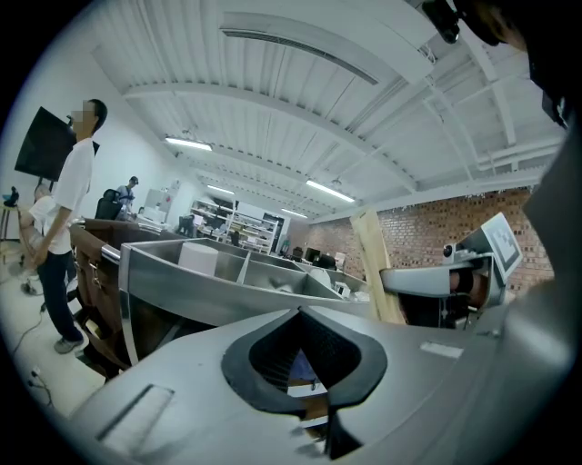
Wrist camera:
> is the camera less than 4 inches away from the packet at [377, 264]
No
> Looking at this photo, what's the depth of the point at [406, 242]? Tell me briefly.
The point at [406, 242] sits 1976 millimetres from the camera.
